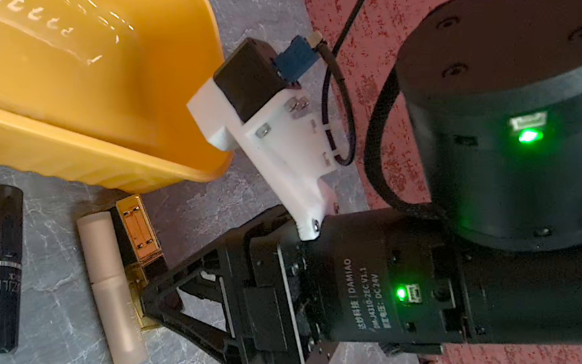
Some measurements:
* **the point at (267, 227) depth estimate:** 22.5 cm
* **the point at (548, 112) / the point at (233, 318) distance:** 13.5 cm
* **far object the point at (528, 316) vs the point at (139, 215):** the point at (139, 215)
